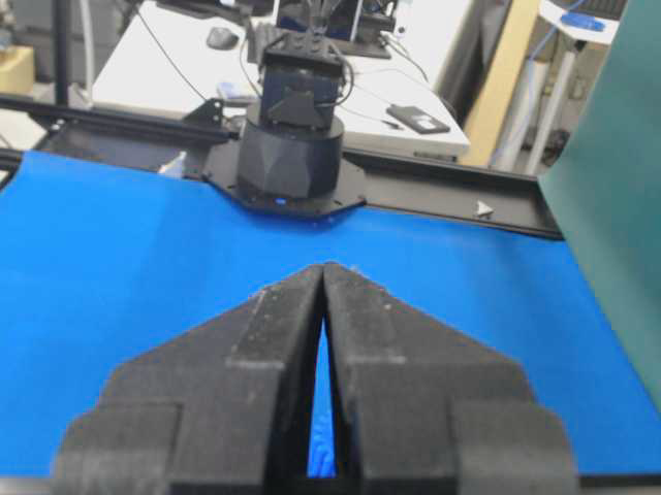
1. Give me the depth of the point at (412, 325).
10.2 centimeters
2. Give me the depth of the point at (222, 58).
130.3 centimeters
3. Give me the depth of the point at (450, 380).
8.1 centimeters
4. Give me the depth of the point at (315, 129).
73.7 centimeters
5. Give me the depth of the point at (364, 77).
136.3 centimeters
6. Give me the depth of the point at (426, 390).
8.0 centimeters
